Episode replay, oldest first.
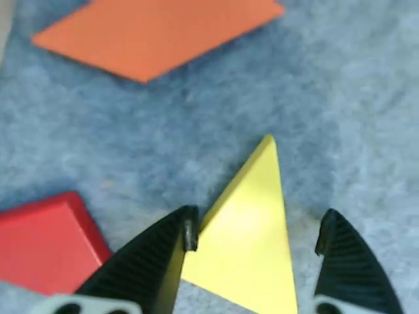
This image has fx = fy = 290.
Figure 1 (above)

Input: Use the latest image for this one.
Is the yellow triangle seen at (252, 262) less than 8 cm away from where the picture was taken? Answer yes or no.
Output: No
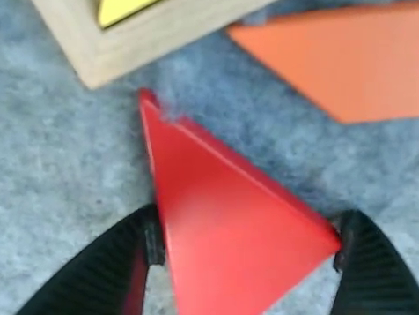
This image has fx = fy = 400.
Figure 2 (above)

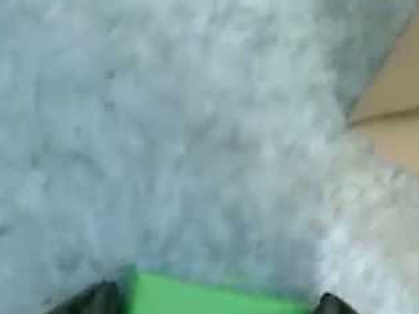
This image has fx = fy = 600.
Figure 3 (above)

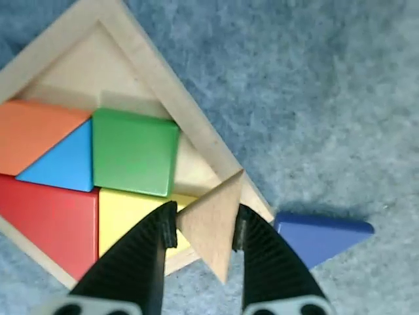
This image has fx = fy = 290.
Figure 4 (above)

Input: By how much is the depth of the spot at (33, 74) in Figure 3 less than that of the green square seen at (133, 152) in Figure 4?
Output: 4.2 cm
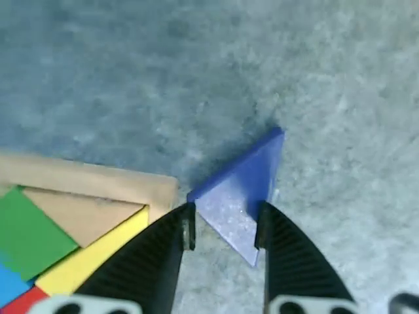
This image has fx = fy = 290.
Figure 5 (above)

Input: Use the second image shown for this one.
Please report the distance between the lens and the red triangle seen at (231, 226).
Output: Approx. 10.6 cm
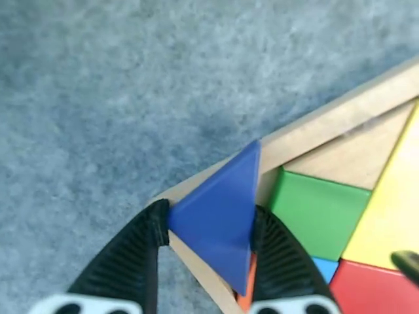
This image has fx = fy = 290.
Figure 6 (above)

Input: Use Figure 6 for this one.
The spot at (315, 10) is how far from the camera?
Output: Approx. 9.9 cm
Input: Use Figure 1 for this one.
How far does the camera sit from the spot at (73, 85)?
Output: Approx. 10.1 cm
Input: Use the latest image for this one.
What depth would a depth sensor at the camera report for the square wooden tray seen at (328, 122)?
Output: Approx. 10.6 cm
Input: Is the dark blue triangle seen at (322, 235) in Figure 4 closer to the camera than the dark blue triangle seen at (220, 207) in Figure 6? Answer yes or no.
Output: No
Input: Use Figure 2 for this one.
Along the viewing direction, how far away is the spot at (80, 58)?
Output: Approx. 8.7 cm
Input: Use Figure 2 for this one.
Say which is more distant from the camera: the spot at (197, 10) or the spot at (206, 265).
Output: The spot at (206, 265)
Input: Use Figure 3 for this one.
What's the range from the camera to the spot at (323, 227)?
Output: Approx. 9.7 cm
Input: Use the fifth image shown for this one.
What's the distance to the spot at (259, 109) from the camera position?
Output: Approx. 11.6 cm
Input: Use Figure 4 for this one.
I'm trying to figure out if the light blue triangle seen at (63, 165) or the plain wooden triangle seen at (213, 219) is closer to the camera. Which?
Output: The plain wooden triangle
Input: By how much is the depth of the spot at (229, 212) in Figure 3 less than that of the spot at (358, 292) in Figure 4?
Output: 7.9 cm
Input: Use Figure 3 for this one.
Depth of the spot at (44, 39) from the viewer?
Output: Approx. 8.6 cm
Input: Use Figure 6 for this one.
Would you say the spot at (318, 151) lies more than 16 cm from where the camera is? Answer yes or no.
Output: No
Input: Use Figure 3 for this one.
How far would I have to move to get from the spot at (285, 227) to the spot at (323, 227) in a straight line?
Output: Approx. 0.6 cm
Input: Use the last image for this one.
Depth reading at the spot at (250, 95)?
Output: Approx. 11.1 cm
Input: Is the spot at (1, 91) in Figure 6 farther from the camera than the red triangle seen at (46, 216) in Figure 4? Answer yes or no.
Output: No
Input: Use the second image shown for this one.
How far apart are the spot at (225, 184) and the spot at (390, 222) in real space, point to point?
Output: Approx. 5.4 cm
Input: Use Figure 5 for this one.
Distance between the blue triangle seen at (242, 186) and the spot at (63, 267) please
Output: Approx. 8.8 cm
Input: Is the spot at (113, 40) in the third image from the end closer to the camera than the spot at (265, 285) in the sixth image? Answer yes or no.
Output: No
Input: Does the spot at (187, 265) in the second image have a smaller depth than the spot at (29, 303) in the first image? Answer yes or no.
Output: Yes
